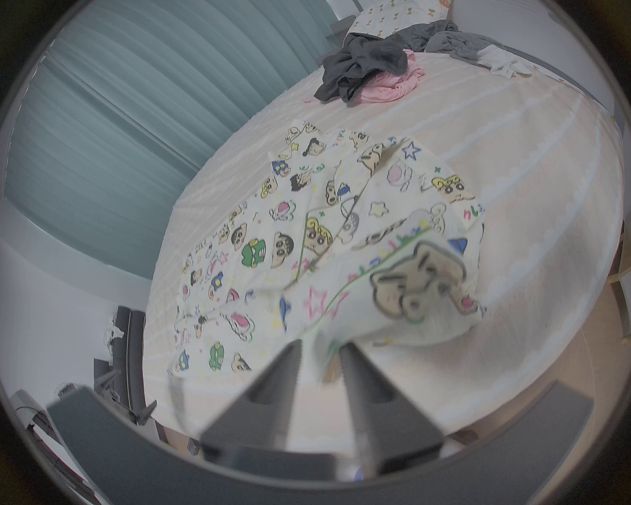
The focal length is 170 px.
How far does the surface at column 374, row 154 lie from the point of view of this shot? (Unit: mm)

188 millimetres.

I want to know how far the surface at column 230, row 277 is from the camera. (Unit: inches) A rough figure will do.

11 inches.

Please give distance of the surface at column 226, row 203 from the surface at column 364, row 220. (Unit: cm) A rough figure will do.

41 centimetres.

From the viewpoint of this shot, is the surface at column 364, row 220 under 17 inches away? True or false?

True.

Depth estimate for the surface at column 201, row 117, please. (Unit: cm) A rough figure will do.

90 centimetres.

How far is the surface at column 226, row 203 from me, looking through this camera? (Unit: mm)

439 millimetres.

